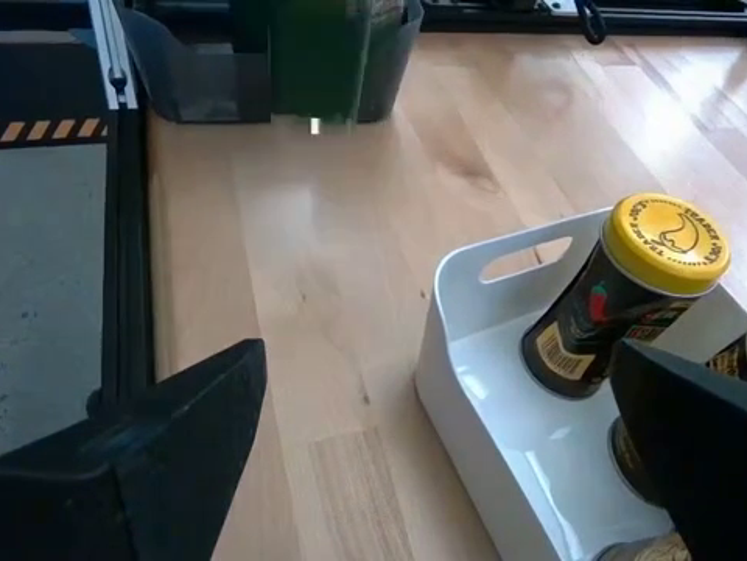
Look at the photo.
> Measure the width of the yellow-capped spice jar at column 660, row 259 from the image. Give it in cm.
roughly 4.5 centimeters
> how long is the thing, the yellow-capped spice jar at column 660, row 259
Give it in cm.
11.2 centimeters end to end.
